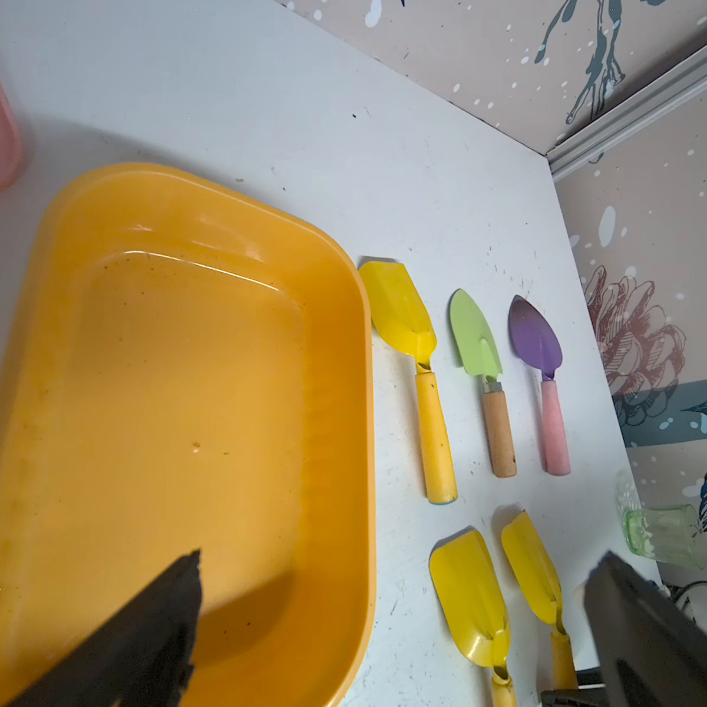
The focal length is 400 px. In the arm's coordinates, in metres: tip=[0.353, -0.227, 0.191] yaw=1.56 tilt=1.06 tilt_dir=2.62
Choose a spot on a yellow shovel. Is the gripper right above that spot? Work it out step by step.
Yellow shovel: pixel (529, 561)
Going straight down, the gripper lands at: (190, 542)
Offset right in the picture ~ 0.286 m
Offset up in the picture ~ -0.022 m
Picture right, in the arm's axes = (cos(yaw), sin(yaw)) = (cos(1.56), sin(1.56)) = (0.011, 1.000)
Picture up, in the arm's axes = (-sin(yaw), cos(yaw)) = (-1.000, 0.011)
Move = offset right * picture right + offset up * picture up = 0.286 * (0.011, 1.000) + (-0.022) * (-1.000, 0.011) = (0.025, 0.286) m
Target = tip + move = (0.353, -0.227) + (0.025, 0.286) = (0.378, 0.059) m
Distance to move = sqrt(0.025**2 + 0.286**2) = 0.287 m
Lined up (within 0.02 m)? 0.287 >= 0.02, so no
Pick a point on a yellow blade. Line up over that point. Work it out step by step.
Yellow blade: pixel (400, 315)
Going straight down, the gripper lands at: (190, 542)
Offset right in the picture ~ 0.126 m
Offset up in the picture ~ 0.159 m
Picture right, in the arm's axes = (cos(yaw), sin(yaw)) = (cos(1.56), sin(1.56)) = (0.011, 1.000)
Picture up, in the arm's axes = (-sin(yaw), cos(yaw)) = (-1.000, 0.011)
Move = offset right * picture right + offset up * picture up = 0.126 * (0.011, 1.000) + 0.159 * (-1.000, 0.011) = (-0.158, 0.128) m
Target = tip + move = (0.353, -0.227) + (-0.158, 0.128) = (0.195, -0.099) m
Distance to move = sqrt((-0.158)**2 + 0.128**2) = 0.203 m
Lined up before moving (within 0.02 m)? 0.203 >= 0.02, so no
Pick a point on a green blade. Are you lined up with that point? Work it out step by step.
Green blade: pixel (478, 352)
Going straight down, the gripper lands at: (190, 542)
Offset right in the picture ~ 0.248 m
Offset up in the picture ~ 0.165 m
Picture right, in the arm's axes = (cos(yaw), sin(yaw)) = (cos(1.56), sin(1.56)) = (0.011, 1.000)
Picture up, in the arm's axes = (-sin(yaw), cos(yaw)) = (-1.000, 0.011)
Move = offset right * picture right + offset up * picture up = 0.248 * (0.011, 1.000) + 0.165 * (-1.000, 0.011) = (-0.162, 0.250) m
Target = tip + move = (0.353, -0.227) + (-0.162, 0.250) = (0.191, 0.023) m
Distance to move = sqrt((-0.162)**2 + 0.250**2) = 0.298 m
Lined up (within 0.02 m)? 0.298 >= 0.02, so no
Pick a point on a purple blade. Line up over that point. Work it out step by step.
Purple blade: pixel (529, 330)
Going straight down, the gripper lands at: (190, 542)
Offset right in the picture ~ 0.344 m
Offset up in the picture ~ 0.214 m
Picture right, in the arm's axes = (cos(yaw), sin(yaw)) = (cos(1.56), sin(1.56)) = (0.011, 1.000)
Picture up, in the arm's axes = (-sin(yaw), cos(yaw)) = (-1.000, 0.011)
Move = offset right * picture right + offset up * picture up = 0.344 * (0.011, 1.000) + 0.214 * (-1.000, 0.011) = (-0.210, 0.346) m
Target = tip + move = (0.353, -0.227) + (-0.210, 0.346) = (0.143, 0.119) m
Distance to move = sqrt((-0.210)**2 + 0.346**2) = 0.405 m
Lined up before moving (within 0.02 m)? 0.405 >= 0.02, so no
